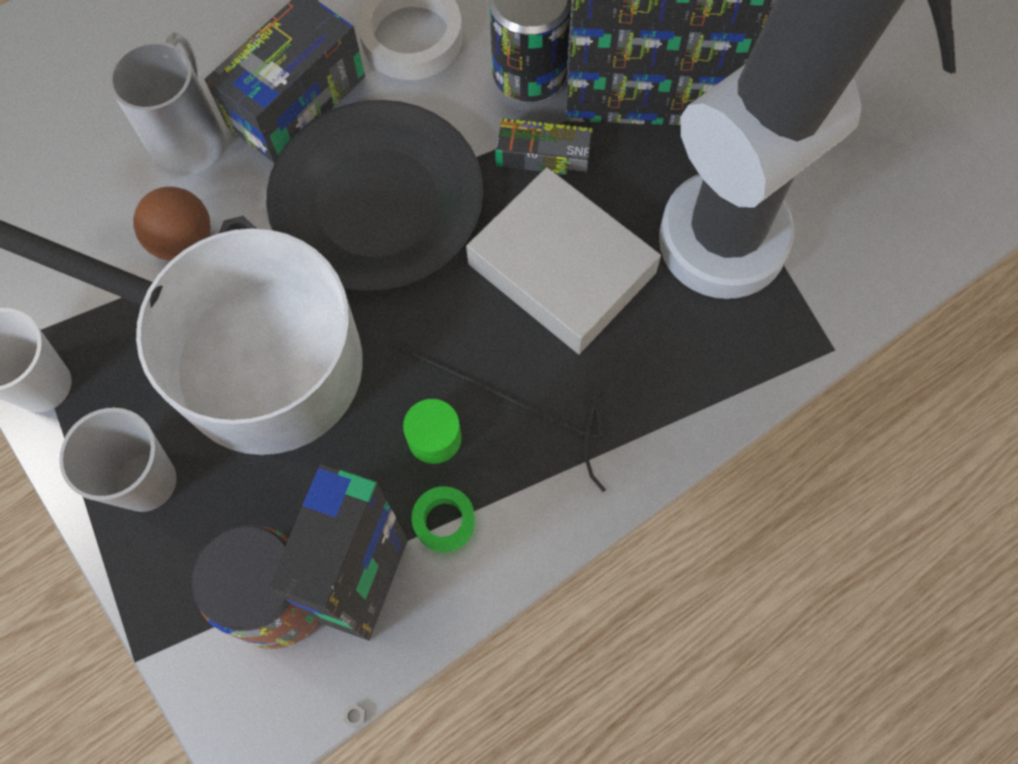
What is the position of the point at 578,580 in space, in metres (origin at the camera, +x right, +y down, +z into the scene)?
(0.106, 0.303, 1.574)

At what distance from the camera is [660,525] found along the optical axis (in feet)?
5.25

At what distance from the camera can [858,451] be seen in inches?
64.51

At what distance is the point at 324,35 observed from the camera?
94.5 centimetres

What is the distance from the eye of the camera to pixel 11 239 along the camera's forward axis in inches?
32.74

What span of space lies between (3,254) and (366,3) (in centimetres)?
42.1

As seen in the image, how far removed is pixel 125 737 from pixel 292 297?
0.90 metres

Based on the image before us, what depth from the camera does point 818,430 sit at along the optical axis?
1.65m

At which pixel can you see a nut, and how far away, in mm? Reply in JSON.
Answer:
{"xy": [349, 710], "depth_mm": 808}

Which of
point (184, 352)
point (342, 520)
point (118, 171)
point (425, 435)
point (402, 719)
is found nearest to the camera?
point (342, 520)

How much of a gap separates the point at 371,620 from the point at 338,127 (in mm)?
466

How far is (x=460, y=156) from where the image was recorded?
3.169ft

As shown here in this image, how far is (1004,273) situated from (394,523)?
1.37 metres

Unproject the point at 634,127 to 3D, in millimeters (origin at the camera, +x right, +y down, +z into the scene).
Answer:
(122, -246, 995)

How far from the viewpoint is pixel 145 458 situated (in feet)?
2.90

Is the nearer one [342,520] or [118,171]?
[342,520]

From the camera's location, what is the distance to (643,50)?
894 millimetres

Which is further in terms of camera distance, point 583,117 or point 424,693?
point 424,693
